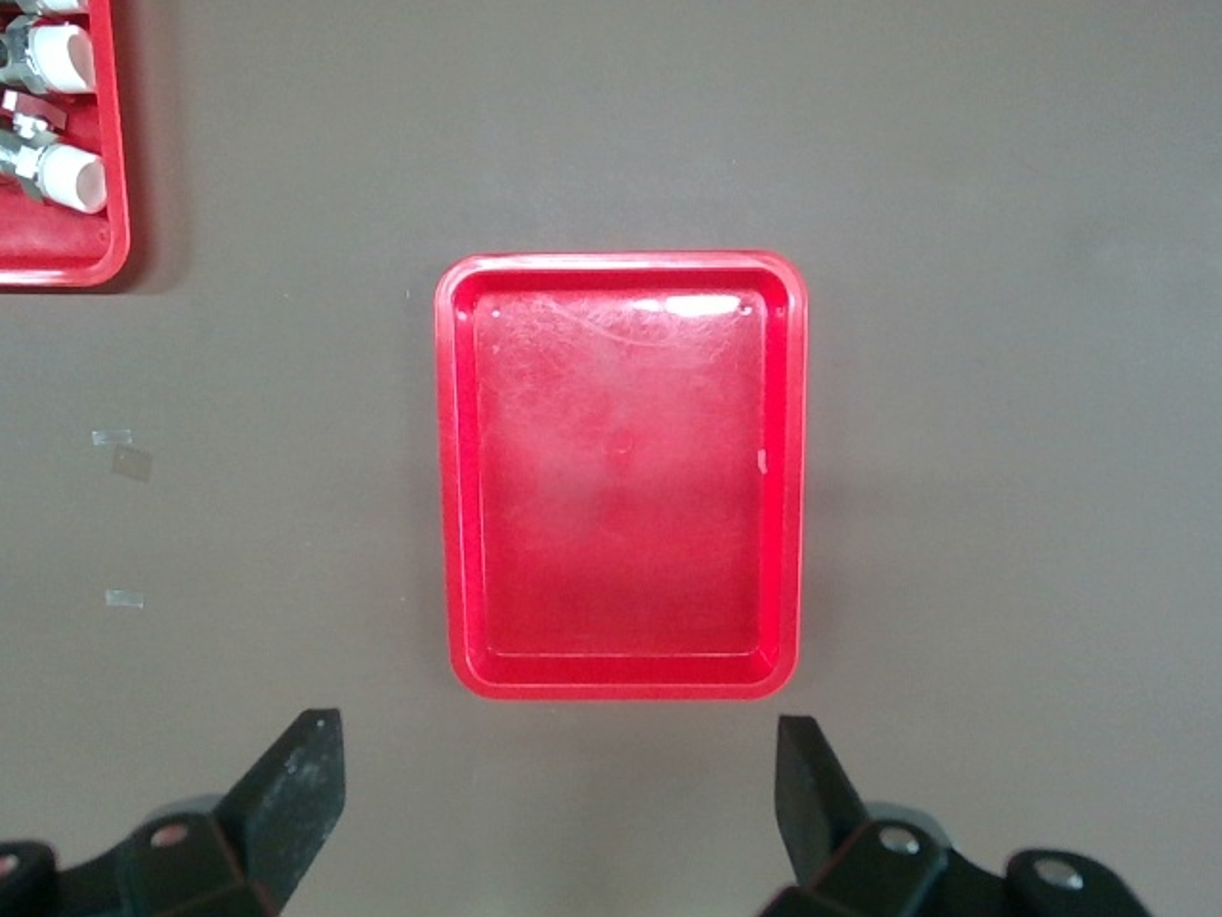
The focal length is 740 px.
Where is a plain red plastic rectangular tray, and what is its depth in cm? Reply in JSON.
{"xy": [621, 392], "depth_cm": 56.2}
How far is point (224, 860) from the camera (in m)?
0.105
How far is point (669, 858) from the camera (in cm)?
61.7
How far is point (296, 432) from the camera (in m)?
0.573
